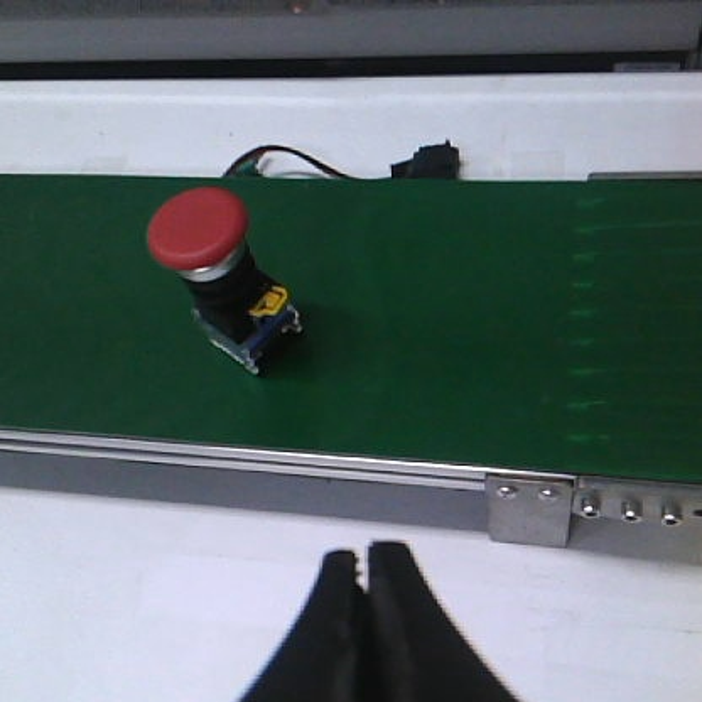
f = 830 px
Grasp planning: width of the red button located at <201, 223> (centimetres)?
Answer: about 3.7 centimetres
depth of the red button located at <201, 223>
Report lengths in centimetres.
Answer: about 29.9 centimetres
